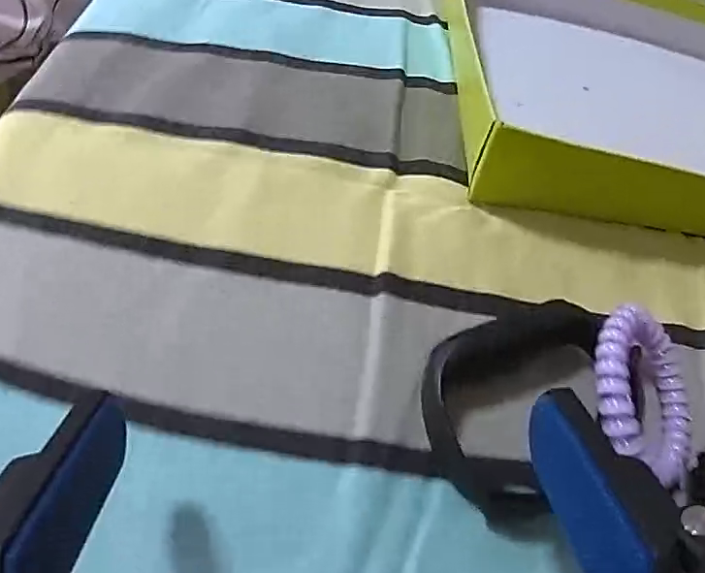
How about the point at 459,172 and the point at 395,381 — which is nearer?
the point at 395,381

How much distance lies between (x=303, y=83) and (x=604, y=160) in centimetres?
11.9

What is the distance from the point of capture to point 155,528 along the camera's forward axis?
13.0 centimetres

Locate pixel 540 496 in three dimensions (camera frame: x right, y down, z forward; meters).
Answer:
(0.048, 0.055, 0.142)

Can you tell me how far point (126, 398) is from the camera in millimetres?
148

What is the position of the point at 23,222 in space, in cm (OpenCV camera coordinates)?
(-10.7, -1.9, 17.3)

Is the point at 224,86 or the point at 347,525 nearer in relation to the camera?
the point at 347,525

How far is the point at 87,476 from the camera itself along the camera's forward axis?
0.095m

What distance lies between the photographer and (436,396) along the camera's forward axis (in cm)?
15.0

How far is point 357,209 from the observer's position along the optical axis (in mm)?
193

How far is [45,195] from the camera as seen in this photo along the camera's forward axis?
179 mm

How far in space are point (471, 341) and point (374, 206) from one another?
6.2 centimetres

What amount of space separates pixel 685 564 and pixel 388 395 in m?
0.098

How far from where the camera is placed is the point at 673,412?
16.0 centimetres

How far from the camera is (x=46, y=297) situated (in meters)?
0.160

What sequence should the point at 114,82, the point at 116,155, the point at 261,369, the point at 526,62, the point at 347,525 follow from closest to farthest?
the point at 347,525 → the point at 261,369 → the point at 116,155 → the point at 114,82 → the point at 526,62

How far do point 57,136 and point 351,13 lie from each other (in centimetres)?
14.7

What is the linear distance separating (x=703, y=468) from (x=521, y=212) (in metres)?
0.106

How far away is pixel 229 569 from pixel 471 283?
0.357ft

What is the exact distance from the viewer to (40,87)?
0.207 metres

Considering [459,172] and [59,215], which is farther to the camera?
[459,172]

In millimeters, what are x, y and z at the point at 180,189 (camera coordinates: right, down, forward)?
(-56, -31, 189)

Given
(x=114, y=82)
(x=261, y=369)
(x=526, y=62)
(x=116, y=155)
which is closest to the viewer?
(x=261, y=369)
